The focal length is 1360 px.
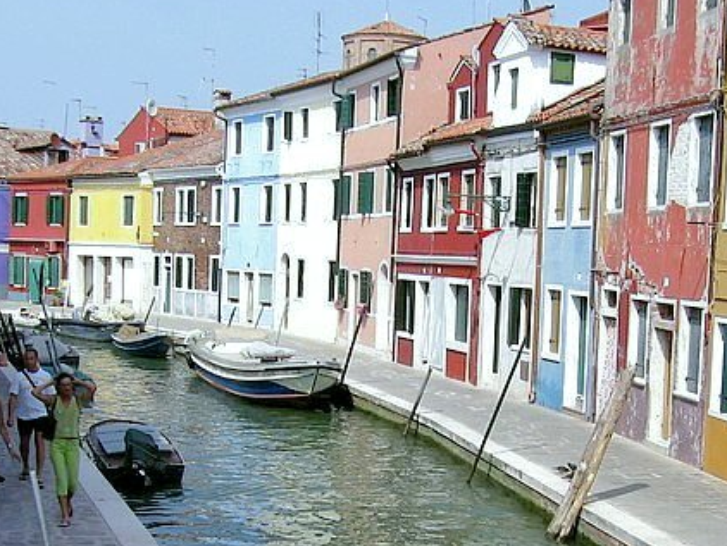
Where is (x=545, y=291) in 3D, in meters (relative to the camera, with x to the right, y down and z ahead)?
(3.73, 0.40, 27.92)

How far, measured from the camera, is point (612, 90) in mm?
24739

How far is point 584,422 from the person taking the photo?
25.0 m

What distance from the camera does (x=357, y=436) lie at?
89.4 ft

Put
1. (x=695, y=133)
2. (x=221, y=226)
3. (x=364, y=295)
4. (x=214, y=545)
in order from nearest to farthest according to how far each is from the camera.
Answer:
(x=214, y=545), (x=695, y=133), (x=364, y=295), (x=221, y=226)

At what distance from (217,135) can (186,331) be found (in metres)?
14.7

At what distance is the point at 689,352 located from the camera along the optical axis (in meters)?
20.8

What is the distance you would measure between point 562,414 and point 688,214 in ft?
22.2

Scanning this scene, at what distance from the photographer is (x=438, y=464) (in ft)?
77.9

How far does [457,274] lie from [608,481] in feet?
46.8

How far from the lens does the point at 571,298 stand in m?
26.6

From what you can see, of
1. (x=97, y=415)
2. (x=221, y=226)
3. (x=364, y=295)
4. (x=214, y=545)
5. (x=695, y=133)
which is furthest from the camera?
(x=221, y=226)

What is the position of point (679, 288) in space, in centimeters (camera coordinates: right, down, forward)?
(493, 24, 2113)

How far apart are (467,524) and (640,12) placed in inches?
384

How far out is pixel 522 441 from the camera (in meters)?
23.2

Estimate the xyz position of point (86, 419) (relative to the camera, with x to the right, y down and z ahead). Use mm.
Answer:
(-5572, 2972, 27642)

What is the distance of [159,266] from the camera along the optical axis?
59550 millimetres

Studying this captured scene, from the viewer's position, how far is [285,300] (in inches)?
1872

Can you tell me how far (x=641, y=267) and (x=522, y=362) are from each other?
22.8 ft

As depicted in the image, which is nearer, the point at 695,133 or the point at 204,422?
the point at 695,133

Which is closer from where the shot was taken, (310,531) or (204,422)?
(310,531)

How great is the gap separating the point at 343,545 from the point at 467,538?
1.72 metres

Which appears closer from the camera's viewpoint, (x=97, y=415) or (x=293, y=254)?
(x=97, y=415)
